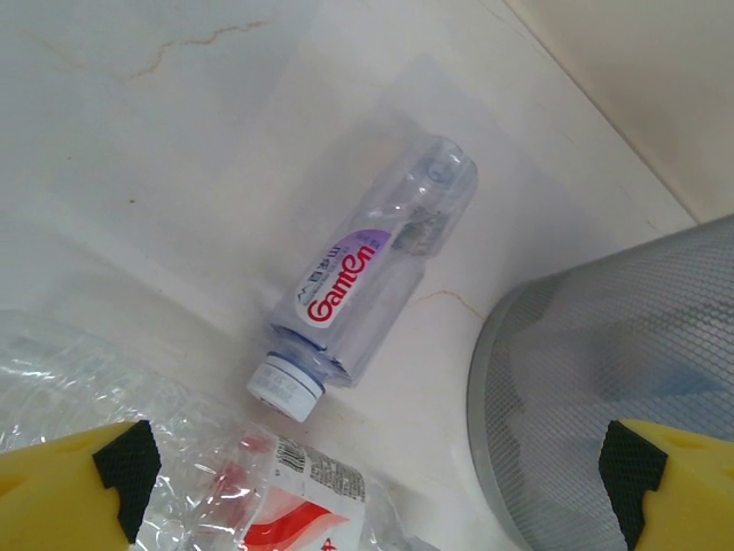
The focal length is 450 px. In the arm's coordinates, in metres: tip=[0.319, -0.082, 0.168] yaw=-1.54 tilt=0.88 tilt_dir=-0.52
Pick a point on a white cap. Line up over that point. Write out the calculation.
White cap: at (286, 388)
Where the gripper would land: (208, 420)
Error right in the picture ~ 0.023 m
Error up in the picture ~ 0.013 m
Picture right, in the arm's axes = (cos(yaw), sin(yaw)) = (cos(-1.54), sin(-1.54)) = (0.031, -1.000)
Picture up, in the arm's axes = (-sin(yaw), cos(yaw)) = (1.000, 0.031)
Move = error right * picture right + error up * picture up = 0.023 * (0.031, -1.000) + 0.013 * (1.000, 0.031) = (0.014, -0.023) m
Goal = tip + move = (0.319, -0.082) + (0.014, -0.023) = (0.333, -0.105) m
Length of the move = sqrt(0.014**2 + (-0.023)**2) = 0.027 m
Lined up to begin with (within 0.02 m)? 0.027 >= 0.02, so no
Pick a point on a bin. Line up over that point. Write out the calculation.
Bin: at (619, 366)
Where the gripper would land: (208, 420)
Error right in the picture ~ 0.175 m
Error up in the picture ~ 0.023 m
Picture right, in the arm's axes = (cos(yaw), sin(yaw)) = (cos(-1.54), sin(-1.54)) = (0.031, -1.000)
Picture up, in the arm's axes = (-sin(yaw), cos(yaw)) = (1.000, 0.031)
Move = error right * picture right + error up * picture up = 0.175 * (0.031, -1.000) + 0.023 * (1.000, 0.031) = (0.028, -0.174) m
Goal = tip + move = (0.319, -0.082) + (0.028, -0.174) = (0.347, -0.256) m
Length of the move = sqrt(0.028**2 + (-0.174)**2) = 0.176 m
Lined up to begin with (within 0.02 m)? 0.176 >= 0.02, so no
